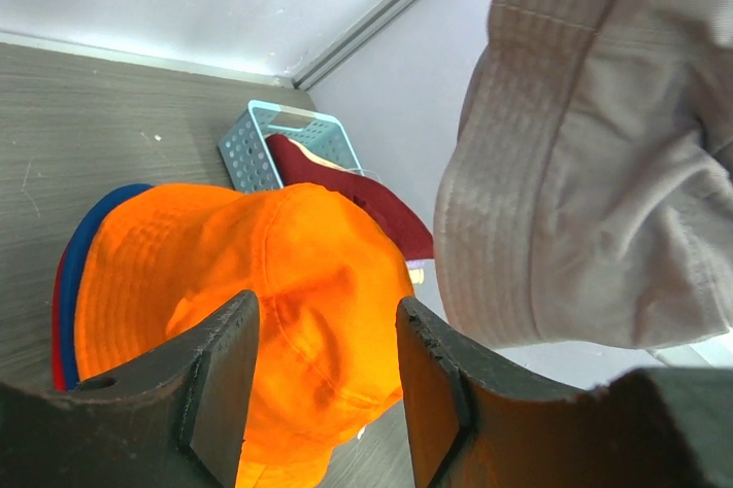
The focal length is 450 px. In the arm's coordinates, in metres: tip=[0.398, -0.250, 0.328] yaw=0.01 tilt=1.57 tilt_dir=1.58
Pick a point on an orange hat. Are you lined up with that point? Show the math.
Orange hat: at (194, 242)
Going straight down, the gripper lands at: (23, 466)
Error right in the picture ≈ -0.005 m (measured parallel to the ground, though from here the point appears right of the landing spot)
Error up in the picture ≈ 0.084 m
Picture right, in the arm's axes = (cos(yaw), sin(yaw)) = (cos(0.01), sin(0.01)) = (1.000, 0.010)
Picture up, in the arm's axes = (-sin(yaw), cos(yaw)) = (-0.010, 1.000)
Move = error right × picture right + error up × picture up = -0.005 × (1.000, 0.010) + 0.084 × (-0.010, 1.000) = (-0.006, 0.084) m
Target = tip + move = (0.398, -0.250) + (-0.006, 0.084) = (0.392, -0.166) m
Distance to move = √((-0.006)² + 0.084²) = 0.084 m
Lined up (within 0.02 m)? 0.084 ≥ 0.02, so no
